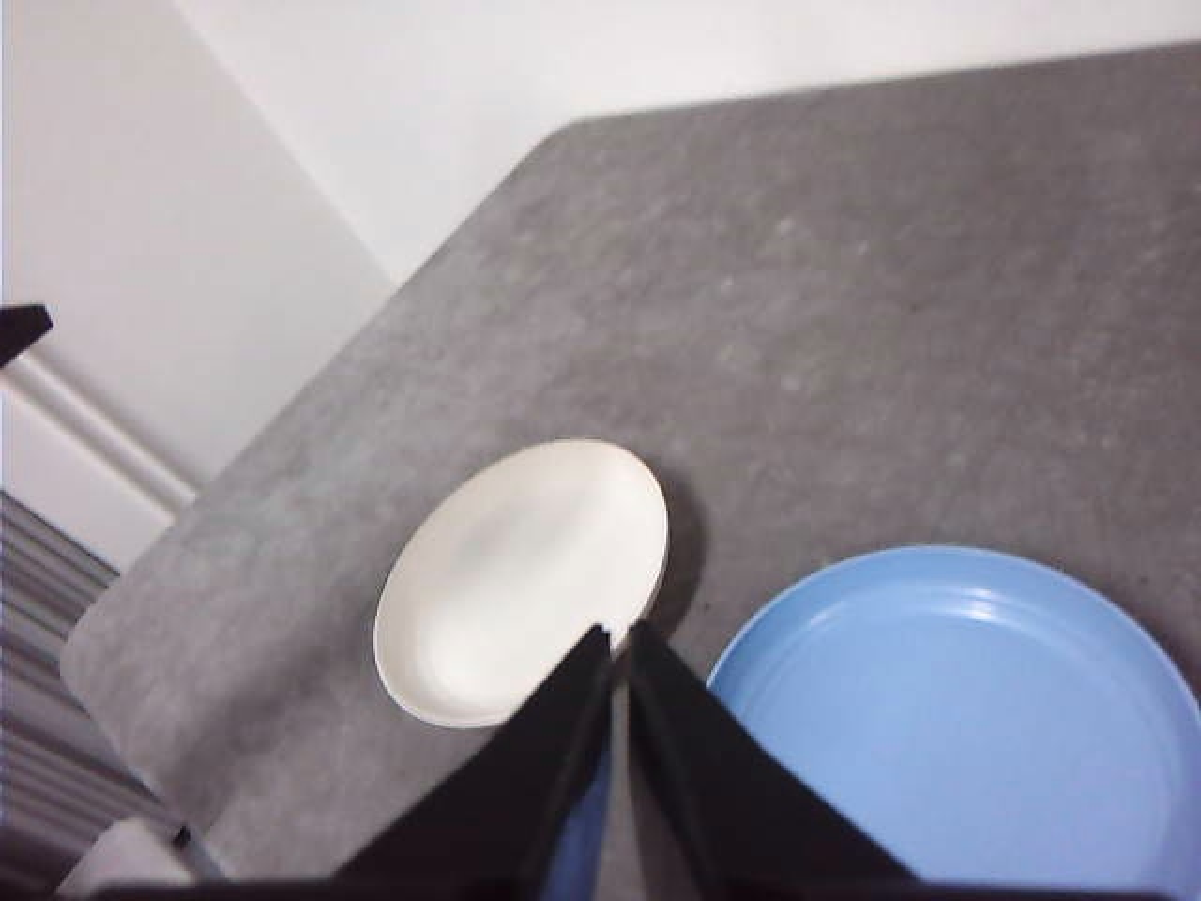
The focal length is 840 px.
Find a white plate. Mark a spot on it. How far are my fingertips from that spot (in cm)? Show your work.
Where the fingertips would meet: at (622, 650), depth ≈ 12.3 cm
White plate: at (545, 549), depth ≈ 53.2 cm
Ahead = object depth − fingertip depth = 53.2 − 12.3 = 40.9 cm
Right of the fingertips ≈ -4.5 cm
Down from the fingertips ≈ 3.4 cm
Distance = √(ahead² + right² + down²) = √(40.9² + (-4.5)² + 3.4²) = 41.3 cm
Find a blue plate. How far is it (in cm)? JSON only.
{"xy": [961, 695], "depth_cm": 36.5}
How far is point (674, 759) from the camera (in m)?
0.084
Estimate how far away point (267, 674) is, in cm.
58.2
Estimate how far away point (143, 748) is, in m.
0.589
